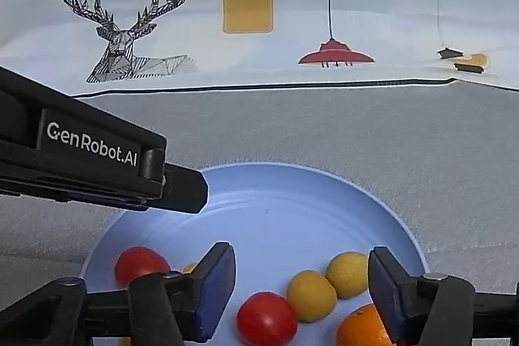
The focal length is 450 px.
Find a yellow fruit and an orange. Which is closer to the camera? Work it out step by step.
Yellow fruit: pixel (311, 296), depth ≈ 23.5 cm
Orange: pixel (365, 345), depth ≈ 20.1 cm
Depths: 20.1 < 23.5
Closer: orange
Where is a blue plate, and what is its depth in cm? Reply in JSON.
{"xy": [287, 219], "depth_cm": 30.2}
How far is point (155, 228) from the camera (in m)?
0.286
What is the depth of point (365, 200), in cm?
29.3
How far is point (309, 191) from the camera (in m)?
0.309
